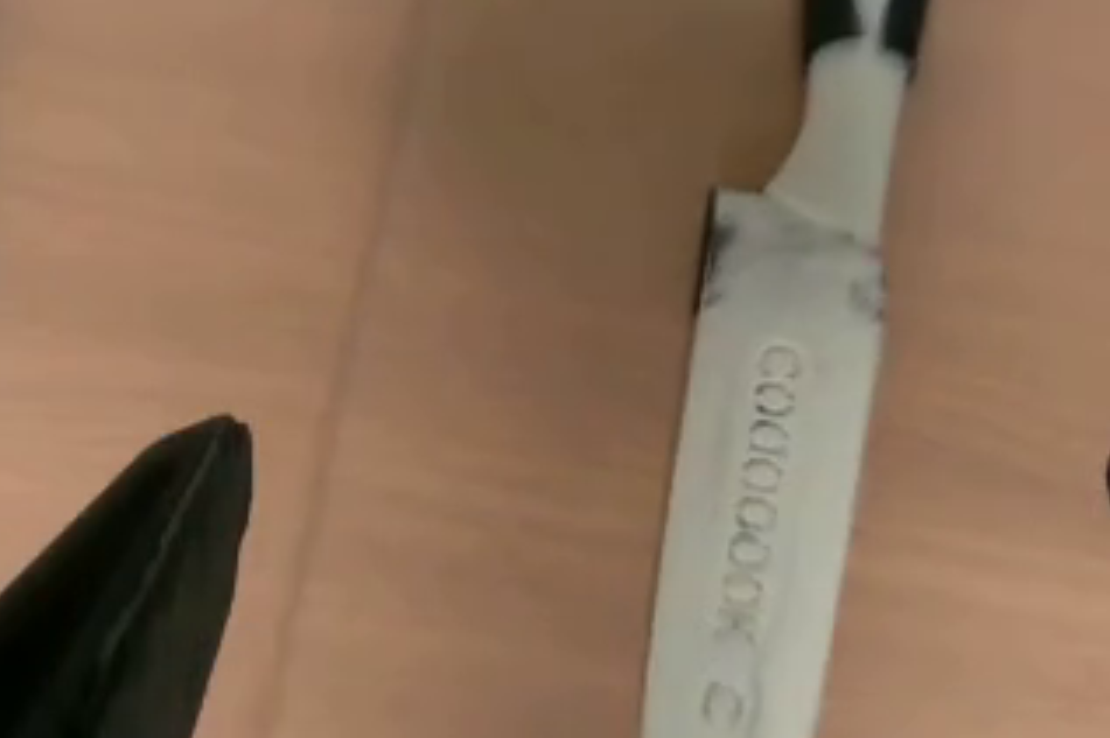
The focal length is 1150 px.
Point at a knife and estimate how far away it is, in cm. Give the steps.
Pixel: (786, 358)
Edges: (696, 349), (873, 373)
Size in pixels = sqrt((873 - 696)^2 + (373 - 349)^2) = 179 px
Physical size ≈ 4.3 cm
Distance from the camera = focal length * physical size / size in pixels = 1150 * 4.3 / 179 = 27.6 cm
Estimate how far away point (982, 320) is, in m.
0.287
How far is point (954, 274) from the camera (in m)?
0.288
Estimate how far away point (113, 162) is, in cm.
28.9
